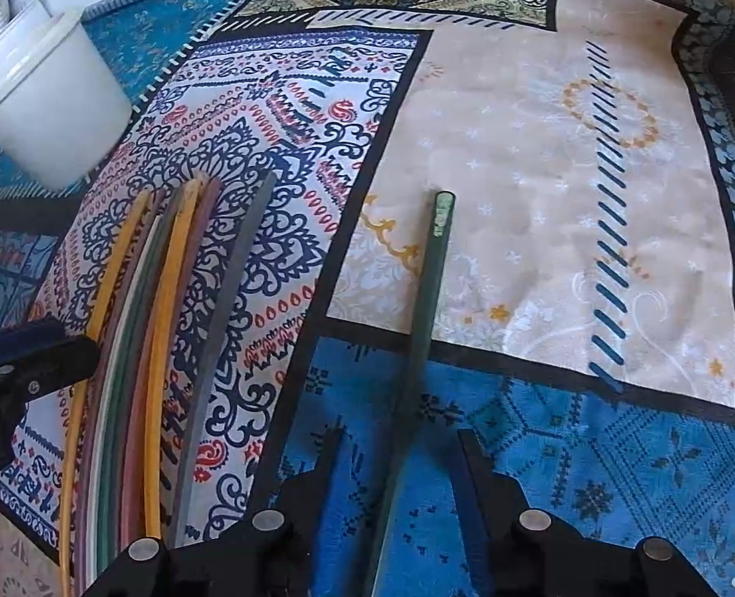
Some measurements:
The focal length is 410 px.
[request] Estimate, in the real 3D scene, the distance from the point at (344, 417) to the lone green stick at (431, 274). Reply in plain English.
[reply] In the real scene, the point at (344, 417) and the lone green stick at (431, 274) are separated by 5.9 centimetres, point to point.
[request] Along the viewing direction, how far away is the lone green stick at (431, 274)? Reply in plain English.
[reply] Measured from the camera, the lone green stick at (431, 274) is 14.8 centimetres away.
[request] How far is the point at (130, 323) from the point at (496, 130)? Reply in plain English.
[reply] The distance from the point at (130, 323) to the point at (496, 130) is 18.4 centimetres.
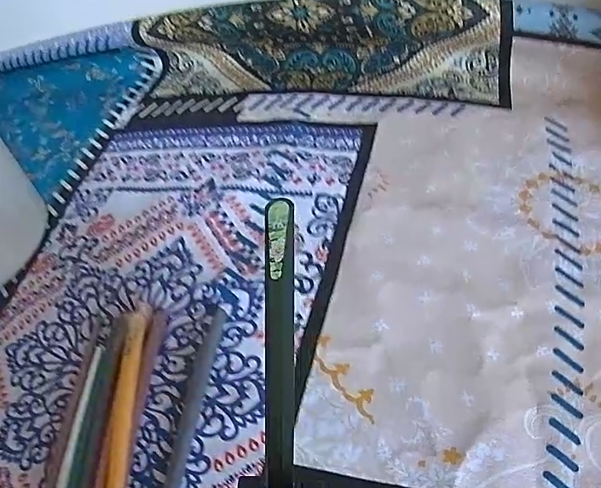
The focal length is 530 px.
[request] Estimate, in the real 3D scene, the distance from the patterned tablecloth at (499, 329) to the point at (352, 124). Reply in plain English.
[reply] In the real scene, the patterned tablecloth at (499, 329) and the point at (352, 124) are separated by 15.2 centimetres, point to point.
[request] Along the viewing direction, how far away is the patterned tablecloth at (499, 329)? Reply in plain English.
[reply] Measured from the camera, the patterned tablecloth at (499, 329) is 20.1 centimetres away.
[request] How far is the point at (67, 136) from the point at (585, 324)? Reply in plain English.
[reply] The distance from the point at (67, 136) to the point at (585, 324) is 34.9 centimetres.
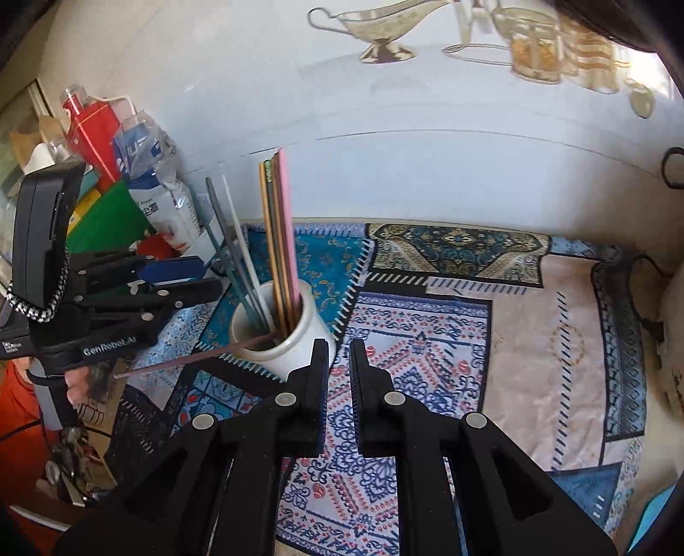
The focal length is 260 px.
[request] Estimate, in the real 3D scene, the distance from the cream cup at (295, 338) to the patterned cloth at (427, 341). Reply in plain English.
[reply] In the real scene, the cream cup at (295, 338) and the patterned cloth at (427, 341) are separated by 15.0 centimetres, point to point.
[request] Along the viewing direction, how far away is the cream cup at (295, 338)? Reply in plain English.
[reply] Measured from the camera, the cream cup at (295, 338) is 22.6 centimetres away.
[request] How far is the point at (213, 115) from the point at (308, 231)? Reply in plain English.
[reply] The distance from the point at (213, 115) to the point at (308, 231) is 23.9 centimetres.
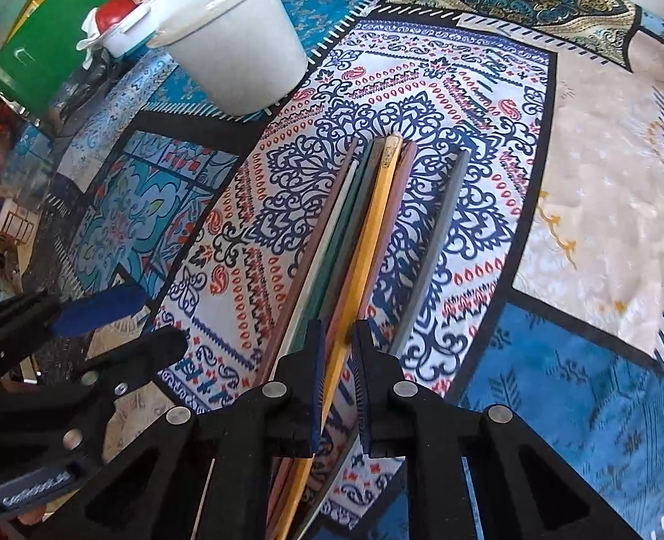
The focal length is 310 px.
[request] Estimate, in the real 3D scene, the distance from the point at (208, 214) to the yellow chopstick at (377, 209). Reply in plain English.
[reply] In the real scene, the point at (208, 214) and the yellow chopstick at (377, 209) are separated by 11.1 centimetres, point to point.
[request] Along the viewing direction, how far away is the yellow chopstick at (377, 209)? Reply in plain English.
[reply] Measured from the camera, the yellow chopstick at (377, 209) is 14.4 centimetres away.
[request] How far is the point at (415, 299) from the point at (282, 354)? Reply in plain English.
[reply] The distance from the point at (415, 299) to the point at (282, 354) is 6.6 centimetres.
